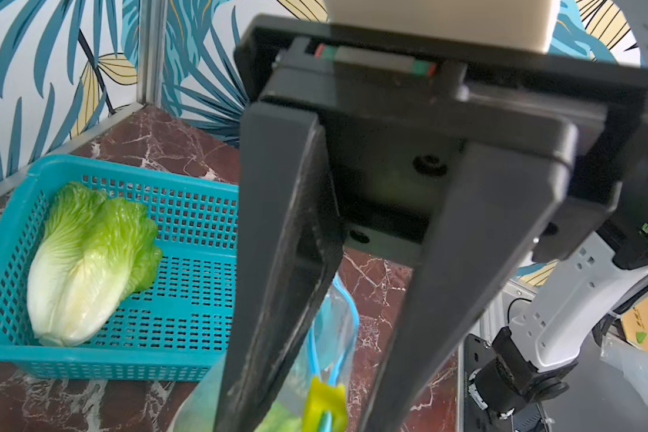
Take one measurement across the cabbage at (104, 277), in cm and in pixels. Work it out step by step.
Actual size ≈ 12.4 cm
Endpoints: (35, 255), (143, 290)
Size in the image = √((143 − 35)² + (290 − 255)²) = 114 px
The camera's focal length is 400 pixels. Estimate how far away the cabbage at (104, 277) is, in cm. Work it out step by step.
Distance = focal length × actual size ÷ size in the image = 400 × 12.4 ÷ 114 = 43.5 cm
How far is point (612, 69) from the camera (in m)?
0.086
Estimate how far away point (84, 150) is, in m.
0.673
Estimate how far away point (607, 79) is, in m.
0.085
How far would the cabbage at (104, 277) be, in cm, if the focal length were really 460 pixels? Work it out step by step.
Distance = focal length × actual size ÷ size in the image = 460 × 12.4 ÷ 114 = 50.0 cm
